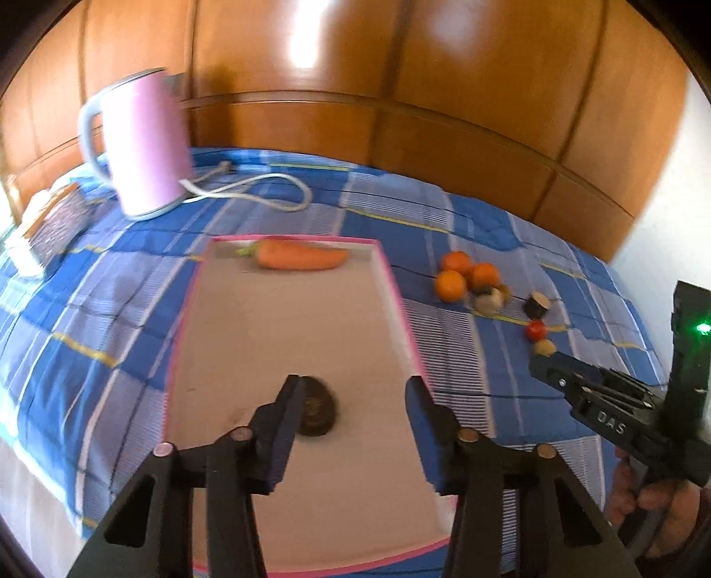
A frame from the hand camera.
Range to the spot at pixel (361, 259) in centimetres?
31.6 cm
Which has the larger depth value, the spot at pixel (138, 226) or the spot at pixel (449, 153)?
the spot at pixel (449, 153)
I want to know how far the spot at pixel (512, 109) is from the camera. Measure in centimetres.
34.1 cm
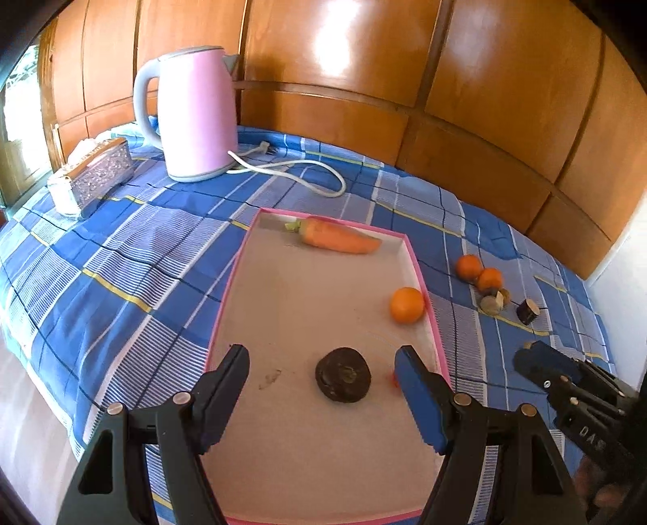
Range to the spot at pixel (272, 326) in centimetres?
21.5 cm
Which has the larger depth value, the spot at pixel (332, 318) or the spot at pixel (176, 347)?
the spot at pixel (332, 318)
I want to know how far the spot at pixel (222, 311) is from the camera. Measure in centimetres.
18.4 cm
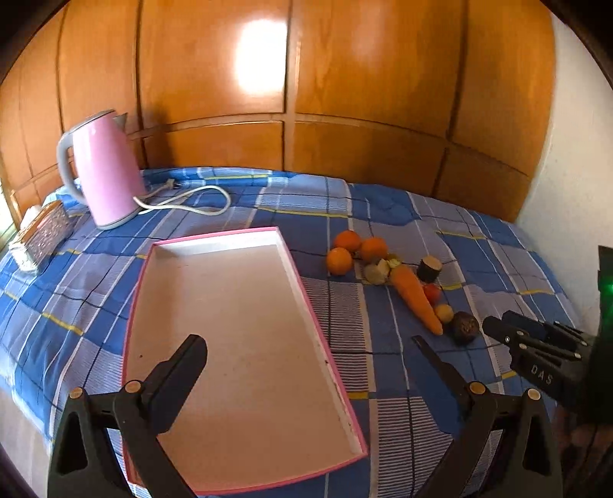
Range to the spot at pixel (210, 374) in centimetres?
19.3 cm
Which has the larger depth value, the spot at pixel (203, 448) or the spot at pixel (237, 272)?
the spot at pixel (237, 272)
I want to know how far the spot at pixel (375, 77) is from the camera. Measure in centimetres.
35.7 cm
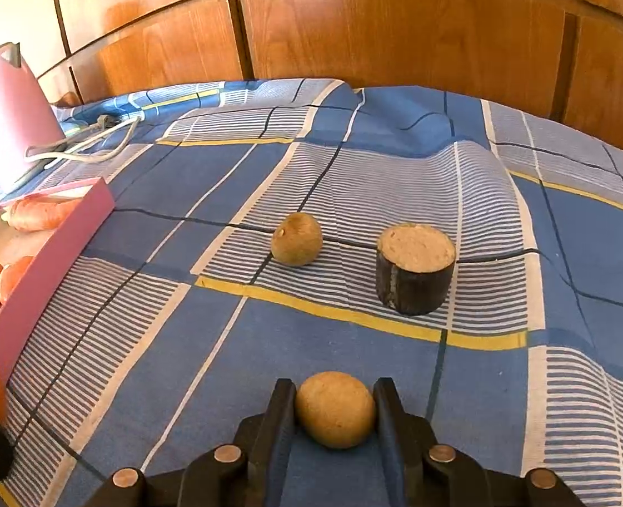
Range to the spot at pixel (395, 142) in centimetres?
26.4 cm
Which has the larger depth value, the spot at pixel (429, 177) or the spot at pixel (368, 450)?
the spot at pixel (429, 177)
I want to know how far the spot at pixel (479, 24) is from the camera. Measure in centimetres.
27.7 cm
